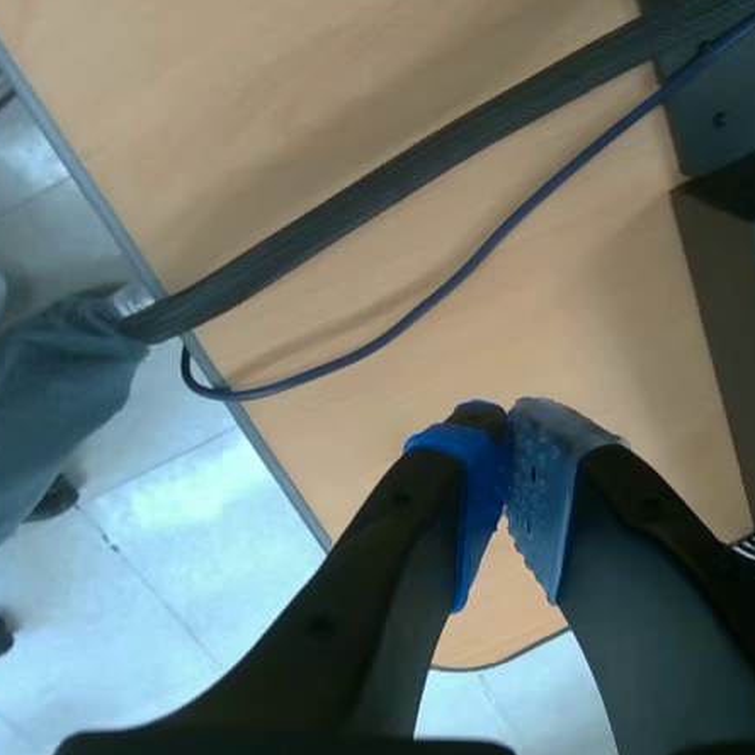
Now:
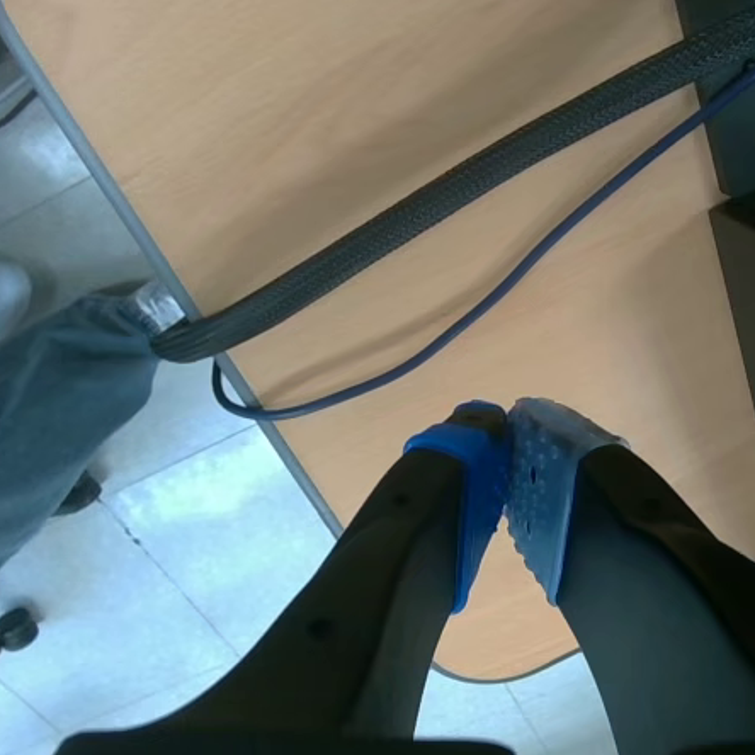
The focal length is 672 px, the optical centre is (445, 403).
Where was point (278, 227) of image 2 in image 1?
[243, 205]
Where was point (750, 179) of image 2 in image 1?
[709, 160]
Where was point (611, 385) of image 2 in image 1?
[577, 366]
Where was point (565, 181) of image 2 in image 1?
[527, 161]
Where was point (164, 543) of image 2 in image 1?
[143, 550]
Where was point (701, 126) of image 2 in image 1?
[660, 107]
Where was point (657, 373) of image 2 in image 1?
[622, 354]
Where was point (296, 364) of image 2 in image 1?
[263, 345]
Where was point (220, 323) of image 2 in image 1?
[185, 301]
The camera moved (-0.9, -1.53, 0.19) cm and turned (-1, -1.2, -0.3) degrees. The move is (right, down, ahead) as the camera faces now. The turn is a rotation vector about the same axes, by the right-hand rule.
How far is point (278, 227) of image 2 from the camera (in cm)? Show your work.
In image 1: (243, 205)
Lens distortion: small
Corrected for the turn = (243, 205) rotated by (1, 1.2, 0.3) degrees = (258, 192)
Shift in y = 192 - 227 = -35 px
Pixels from centre = 192 - 403 = -211 px
Depth = (focal length × move down - pixels from centre × move ahead) / shift = (672 × (-1.53) - (-211) × 0.19) / (-35) = (-1028.16 - (-40.09)) / (-35) = -988.07 / (-35) = 28.2 cm
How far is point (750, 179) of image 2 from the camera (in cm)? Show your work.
In image 1: (709, 160)
Lens distortion: small
Corrected for the turn = (709, 160) rotated by (1, 1.2, 0.3) degrees = (728, 146)
Shift in y = 146 - 179 = -33 px
Pixels from centre = 146 - 403 = -257 px
Depth = (focal length × move down - pixels from centre × move ahead) / shift = (672 × (-1.53) - (-257) × 0.19) / (-33) = (-1028.16 - (-48.83)) / (-33) = -979.33 / (-33) = 29.7 cm
